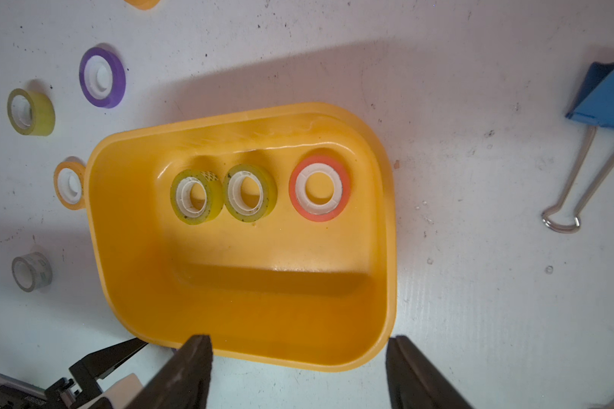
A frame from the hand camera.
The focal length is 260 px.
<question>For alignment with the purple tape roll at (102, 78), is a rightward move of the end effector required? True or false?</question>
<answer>False.</answer>
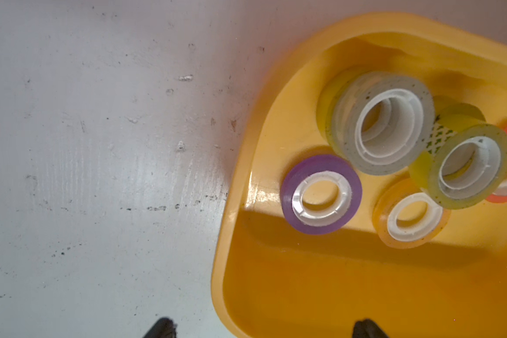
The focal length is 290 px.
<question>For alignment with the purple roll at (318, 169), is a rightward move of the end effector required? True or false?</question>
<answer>True.</answer>
